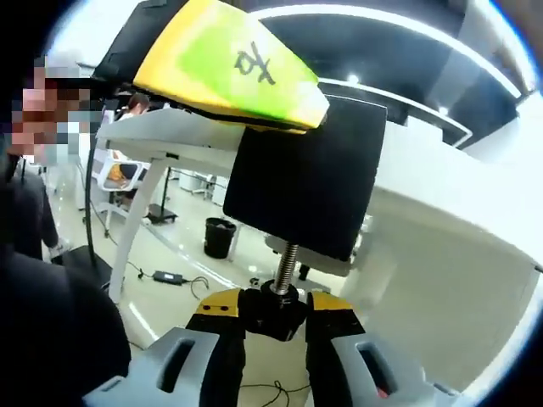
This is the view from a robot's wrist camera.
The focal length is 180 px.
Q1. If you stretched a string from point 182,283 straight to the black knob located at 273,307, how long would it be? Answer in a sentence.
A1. Measured in 3D, the distance from point 182,283 to the black knob located at 273,307 is 109.9 centimetres.

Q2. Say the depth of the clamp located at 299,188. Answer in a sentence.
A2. The range from the camera to the clamp located at 299,188 is 5.7 centimetres.

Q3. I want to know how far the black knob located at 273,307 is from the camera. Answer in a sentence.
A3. Looking through the camera, the black knob located at 273,307 is about 8.0 centimetres away.

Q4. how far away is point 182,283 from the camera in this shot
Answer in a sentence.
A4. The distance between the lens and point 182,283 is 90.0 centimetres.

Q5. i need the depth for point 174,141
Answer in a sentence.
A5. The distance from the camera to point 174,141 comes out to 8.8 centimetres.

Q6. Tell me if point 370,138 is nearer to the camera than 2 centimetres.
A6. no

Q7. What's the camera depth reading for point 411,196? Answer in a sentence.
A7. From the lens, point 411,196 is about 4.6 centimetres away.

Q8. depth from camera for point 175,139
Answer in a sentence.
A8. Point 175,139 appears at a camera distance of 8.8 centimetres.

